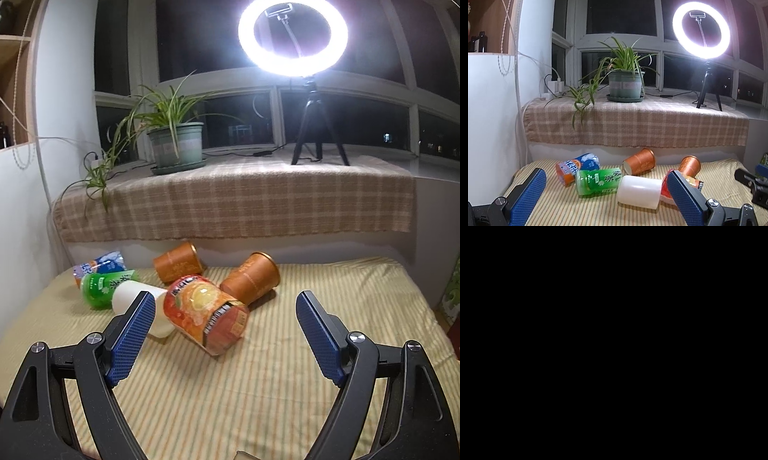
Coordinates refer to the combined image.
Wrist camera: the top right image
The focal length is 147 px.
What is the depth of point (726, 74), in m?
1.014
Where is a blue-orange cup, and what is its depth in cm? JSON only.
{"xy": [577, 165], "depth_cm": 39.0}
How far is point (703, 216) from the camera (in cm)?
5.5
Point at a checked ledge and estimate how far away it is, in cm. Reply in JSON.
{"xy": [635, 126], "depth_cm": 45.8}
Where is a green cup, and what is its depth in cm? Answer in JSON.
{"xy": [598, 182], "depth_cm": 33.8}
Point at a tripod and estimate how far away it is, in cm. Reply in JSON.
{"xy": [701, 29], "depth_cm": 40.3}
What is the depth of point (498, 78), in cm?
34.6
